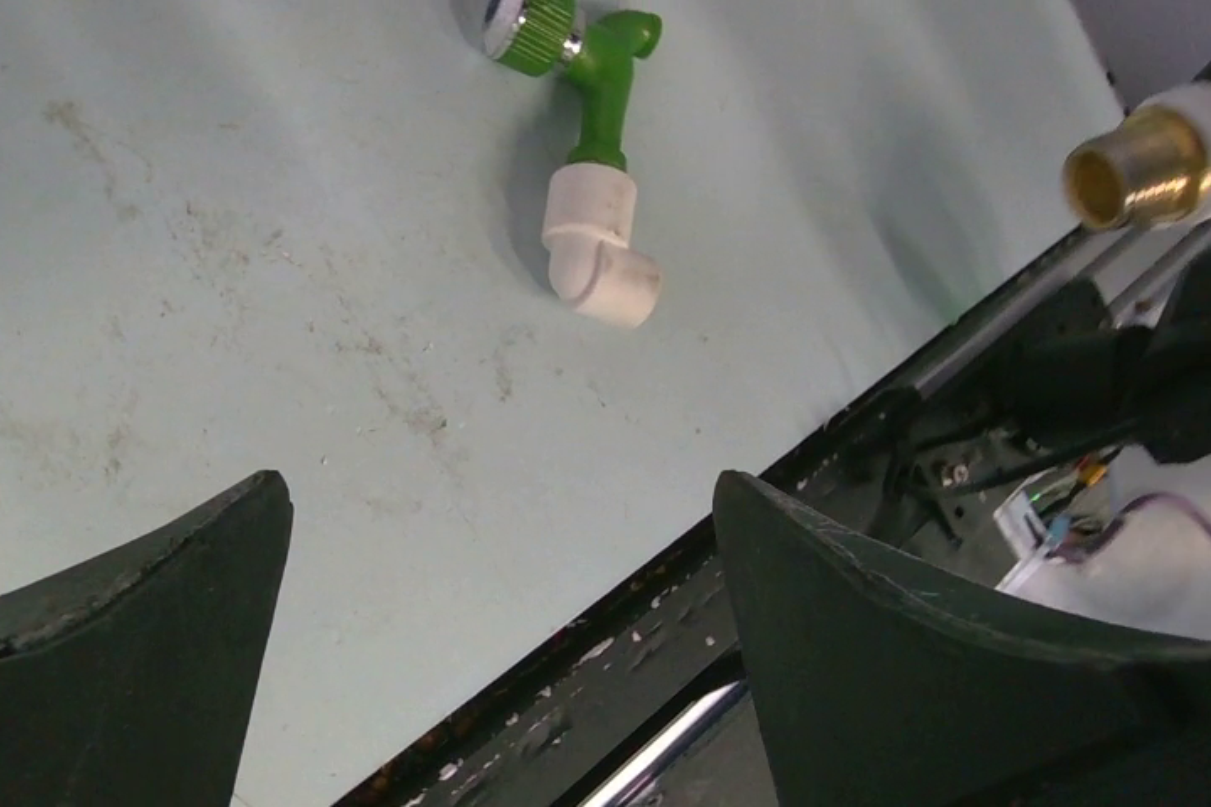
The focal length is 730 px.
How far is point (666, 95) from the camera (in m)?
0.359
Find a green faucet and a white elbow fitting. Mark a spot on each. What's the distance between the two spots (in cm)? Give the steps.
Green faucet: pixel (536, 32), depth ≈ 29.8 cm
White elbow fitting: pixel (605, 277), depth ≈ 29.3 cm
Difference across the image ≈ 10.6 cm
Depth difference = 29.8 − 29.3 = 0.5 cm
Straight-line distance = √(difference across the image² + depth difference²) = √(10.6² + 0.5²) = 10.6 cm
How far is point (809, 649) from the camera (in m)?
0.098
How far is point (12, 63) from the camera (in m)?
0.256
